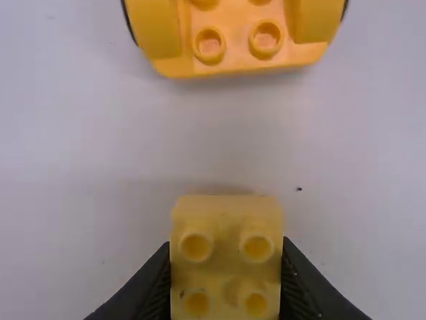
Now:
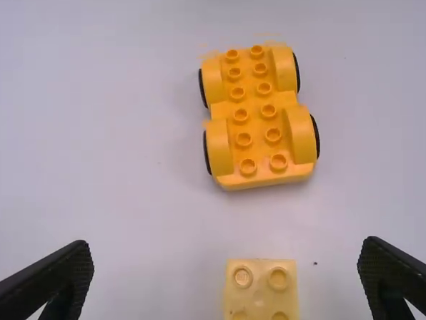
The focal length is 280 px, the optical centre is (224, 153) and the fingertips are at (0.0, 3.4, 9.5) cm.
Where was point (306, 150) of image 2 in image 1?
[323, 17]
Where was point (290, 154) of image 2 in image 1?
[290, 22]
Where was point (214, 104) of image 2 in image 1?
out of view
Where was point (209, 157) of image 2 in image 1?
[132, 20]
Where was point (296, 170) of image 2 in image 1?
[296, 55]
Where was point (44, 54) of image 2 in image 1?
out of view
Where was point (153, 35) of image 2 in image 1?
out of view
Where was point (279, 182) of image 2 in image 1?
[263, 73]
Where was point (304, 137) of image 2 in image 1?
out of view
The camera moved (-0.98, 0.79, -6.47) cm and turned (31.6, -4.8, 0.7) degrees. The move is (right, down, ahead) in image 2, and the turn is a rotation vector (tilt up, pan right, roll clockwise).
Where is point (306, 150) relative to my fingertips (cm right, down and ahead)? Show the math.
Match in image 1: (323, 17)
Lens distortion: small
Without the rotation = (323, 17) rotated by (-31.6, 4.8, -0.7) degrees = (339, 178)
Shift in x = 339 - 306 = 33 px
Pixels from centre = 339 - 224 = 115 px
Depth = (focal length * move right - pixels from centre * move ahead) / shift = (280 * (-0.98) - 115 * (-6.47)) / 33 = (-274.4 - (-744.05)) / 33 = 469.65 / 33 = 14.2 cm
Right of the camera = (x - centre x) * depth / focal length = (306 - 224) * 14.2 / 280 = 4.2 cm
Down from the camera = (y - centre y) * depth / focal length = (150 - 153) * 14.2 / 280 = -0.2 cm
Offset = (right, down, depth) - fingertips = (4.2, -0.2, 14.2) - (0.0, 3.4, 9.5) = (4.2, -3.6, 4.7) cm
Between the fingers? no
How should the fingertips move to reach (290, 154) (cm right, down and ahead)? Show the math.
Match in image 1: (290, 22)
Lens distortion: small
Without the rotation = (290, 22) rotated by (-31.6, 4.8, -0.7) degrees = (308, 183)
Shift in y = 183 - 154 = 29 px
Pixels from centre = 183 - 153 = 30 px
Depth = (focal length * move down - pixels from centre * move ahead) / shift = (280 * 0.79 - 30 * (-6.47)) / 29 = (221.2 - (-194.1)) / 29 = 415.3 / 29 = 14.3 cm
Right of the camera = (x - centre x) * depth / focal length = (290 - 224) * 14.3 / 280 = 3.4 cm
Down from the camera = (y - centre y) * depth / focal length = (154 - 153) * 14.3 / 280 = 0.1 cm
Offset = (right, down, depth) - fingertips = (3.4, 0.1, 14.3) - (0.0, 3.4, 9.5) = (3.4, -3.3, 4.8) cm
Between the fingers? no
